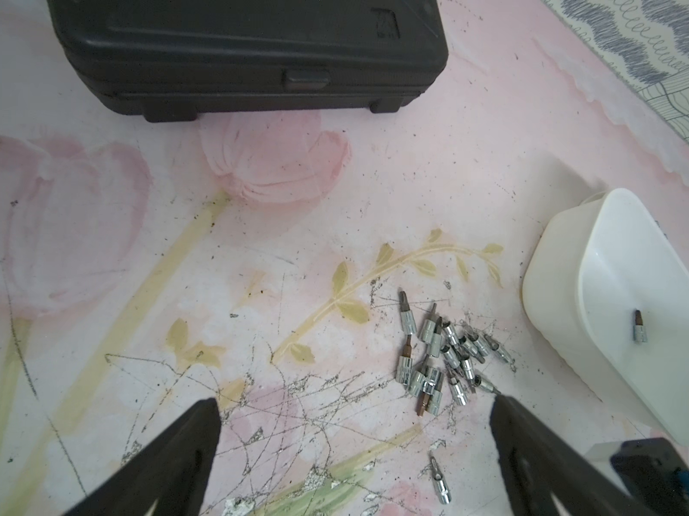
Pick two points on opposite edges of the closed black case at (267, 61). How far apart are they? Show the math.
True size ≈ 22.1 cm
Opposite edges: (68, 61), (446, 61)
Apparent size = 446 − 68 = 378 px
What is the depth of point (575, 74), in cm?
39.7
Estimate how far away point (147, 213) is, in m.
0.182
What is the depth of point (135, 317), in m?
0.174
